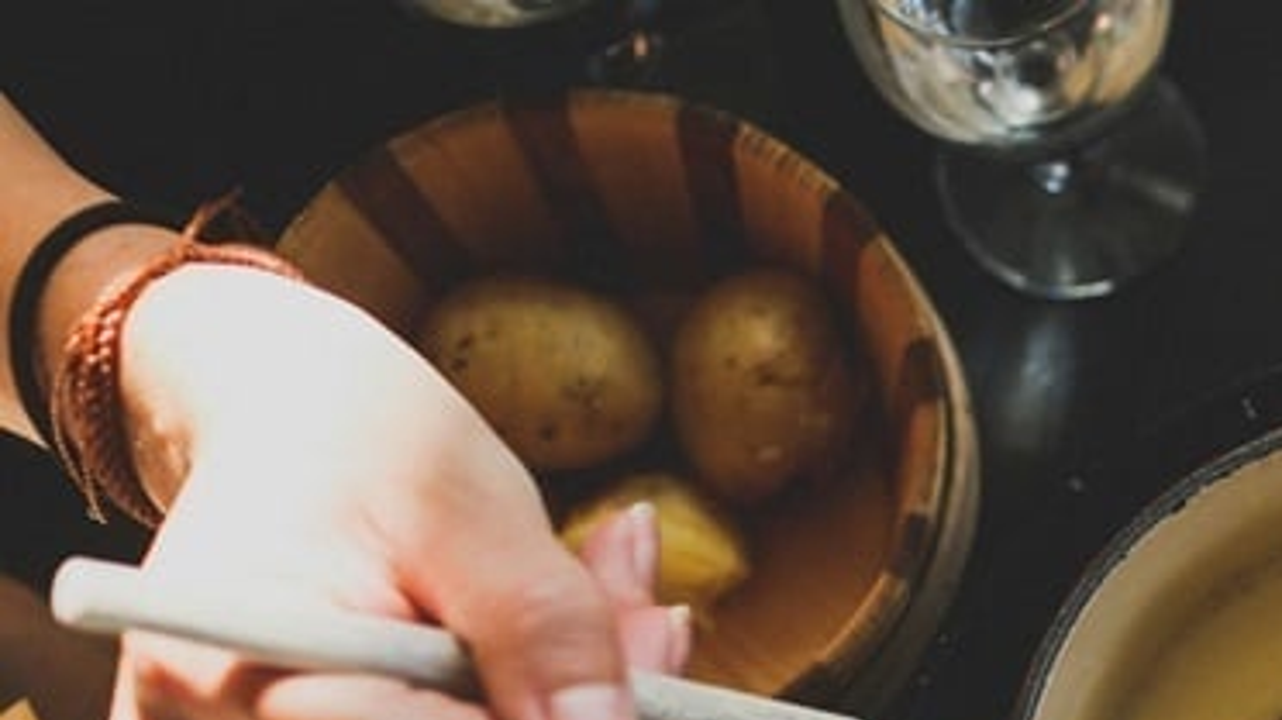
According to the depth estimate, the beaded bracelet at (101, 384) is seventy-four centimetres from the camera.
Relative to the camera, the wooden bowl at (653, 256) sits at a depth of eighty-seven centimetres.
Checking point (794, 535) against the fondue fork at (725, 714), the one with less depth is the fondue fork at (725, 714).
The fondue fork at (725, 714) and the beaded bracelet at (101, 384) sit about seventeen centimetres from each other.
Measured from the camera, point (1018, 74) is eighty-two centimetres away.
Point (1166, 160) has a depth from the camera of eighty-seven centimetres.
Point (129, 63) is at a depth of eighty-nine centimetres.
